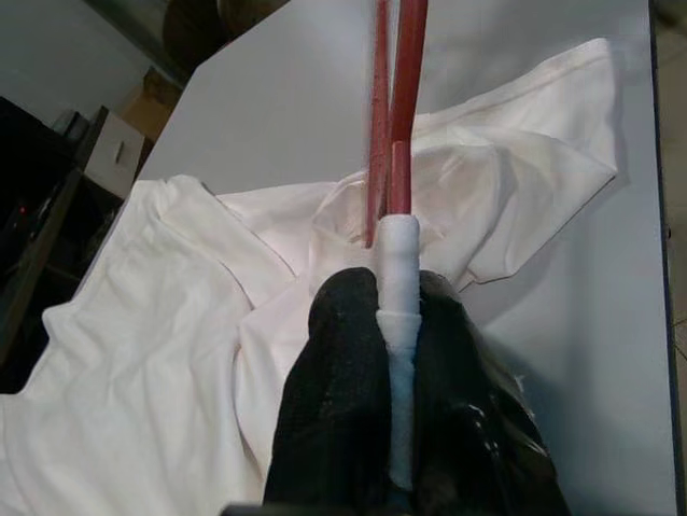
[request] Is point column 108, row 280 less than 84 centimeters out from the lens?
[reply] yep
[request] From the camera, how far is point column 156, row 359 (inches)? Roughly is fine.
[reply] 14 inches.
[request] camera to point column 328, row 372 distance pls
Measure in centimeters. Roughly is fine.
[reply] 6 centimeters from the camera.
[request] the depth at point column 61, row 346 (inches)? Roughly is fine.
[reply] It's roughly 22 inches from the lens.
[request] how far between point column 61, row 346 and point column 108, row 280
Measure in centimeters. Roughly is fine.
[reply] Approximately 10 centimeters.
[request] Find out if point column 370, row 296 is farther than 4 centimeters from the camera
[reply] yep
